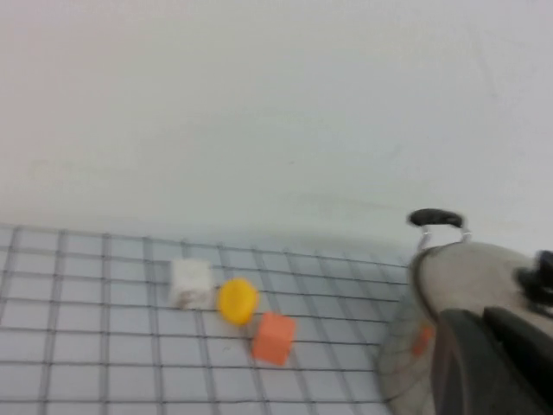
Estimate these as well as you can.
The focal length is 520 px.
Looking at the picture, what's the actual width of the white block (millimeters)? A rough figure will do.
46 mm.
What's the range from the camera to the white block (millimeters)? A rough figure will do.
584 mm.
